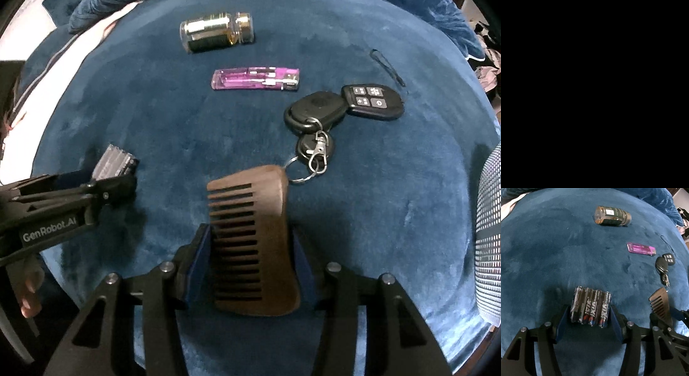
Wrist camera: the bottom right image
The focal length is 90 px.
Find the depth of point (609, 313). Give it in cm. Close to 11.2 cm.
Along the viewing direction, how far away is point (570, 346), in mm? I'd estimate 95 mm.
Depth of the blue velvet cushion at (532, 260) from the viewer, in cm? I'd estimate 11.6 cm.
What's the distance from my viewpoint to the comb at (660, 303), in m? Maybe 0.129 m.
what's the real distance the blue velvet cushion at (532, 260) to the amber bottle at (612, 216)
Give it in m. Looks like 0.176 m.
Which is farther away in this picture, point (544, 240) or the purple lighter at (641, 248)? That would be the purple lighter at (641, 248).
